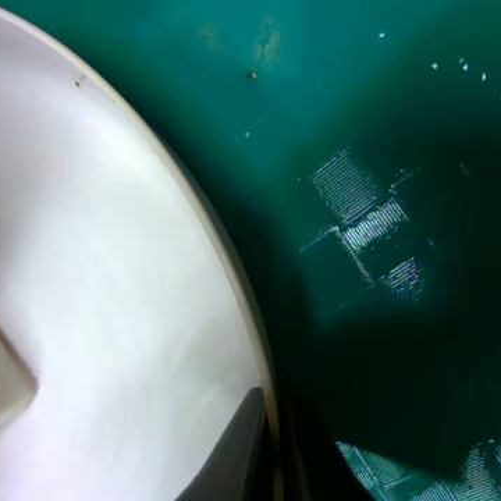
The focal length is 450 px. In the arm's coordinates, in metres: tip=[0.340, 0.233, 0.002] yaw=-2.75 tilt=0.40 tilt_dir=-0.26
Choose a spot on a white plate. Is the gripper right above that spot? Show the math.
White plate: pixel (9, 174)
Going straight down, the gripper lands at: (283, 400)
Error right in the image ≈ -0.075 m
Error up in the image ≈ 0.048 m
Image right, in the arm's axes = (cos(yaw), sin(yaw)) = (cos(-2.75), sin(-2.75)) = (-0.924, -0.382)
Image up, in the arm's axes = (-sin(yaw), cos(yaw)) = (0.382, -0.924)
Move = error right · image right + error up · image up = -0.075 · (-0.924, -0.382) + 0.048 · (0.382, -0.924) = (0.088, -0.016) m
New position = tip + move = (0.340, 0.233) + (0.088, -0.016) = (0.428, 0.217) m
Distance to move = √(0.088² + (-0.016)²) = 0.089 m
Lined up (within 0.02 m)? 0.089 ≥ 0.02, so no
